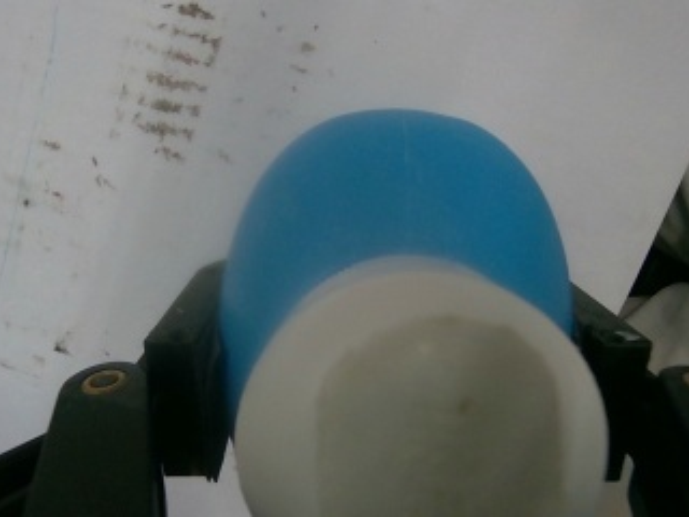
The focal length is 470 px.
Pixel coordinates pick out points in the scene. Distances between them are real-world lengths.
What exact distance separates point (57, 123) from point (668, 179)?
29.3 centimetres

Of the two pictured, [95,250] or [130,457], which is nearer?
[130,457]

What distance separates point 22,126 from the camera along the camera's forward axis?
222 millimetres

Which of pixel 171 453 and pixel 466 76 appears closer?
pixel 171 453

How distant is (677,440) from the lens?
64mm

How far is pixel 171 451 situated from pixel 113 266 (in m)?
0.183

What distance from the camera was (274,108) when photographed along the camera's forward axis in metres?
0.220

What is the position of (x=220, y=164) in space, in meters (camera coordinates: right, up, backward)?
(-0.060, 0.045, -0.223)

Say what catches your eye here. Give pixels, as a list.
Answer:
- white cap [425, 397]

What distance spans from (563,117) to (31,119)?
0.254m

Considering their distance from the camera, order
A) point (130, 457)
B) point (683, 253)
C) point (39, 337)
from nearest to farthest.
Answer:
1. point (130, 457)
2. point (39, 337)
3. point (683, 253)

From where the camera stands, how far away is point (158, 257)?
23.0 centimetres

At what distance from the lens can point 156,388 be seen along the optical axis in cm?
7.2

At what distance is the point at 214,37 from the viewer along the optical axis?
0.705 feet

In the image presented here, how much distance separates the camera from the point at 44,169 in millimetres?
225

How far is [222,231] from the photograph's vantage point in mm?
228

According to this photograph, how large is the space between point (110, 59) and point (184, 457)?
20.9 cm

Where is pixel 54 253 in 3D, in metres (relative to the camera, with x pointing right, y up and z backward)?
(-0.147, 0.003, -0.231)
